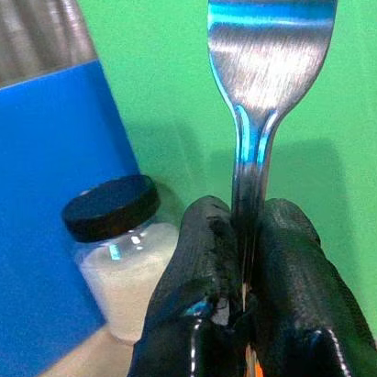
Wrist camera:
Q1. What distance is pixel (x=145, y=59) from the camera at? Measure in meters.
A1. Approximately 0.333 m.

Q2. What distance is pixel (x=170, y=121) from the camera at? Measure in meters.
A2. Approximately 0.350 m.

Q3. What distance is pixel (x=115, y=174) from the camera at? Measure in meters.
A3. Approximately 0.458 m.

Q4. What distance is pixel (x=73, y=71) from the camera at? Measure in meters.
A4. Approximately 0.429 m.

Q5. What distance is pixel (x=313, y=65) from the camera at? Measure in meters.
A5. Approximately 0.091 m.

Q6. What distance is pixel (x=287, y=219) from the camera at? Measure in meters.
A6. Approximately 0.086 m.

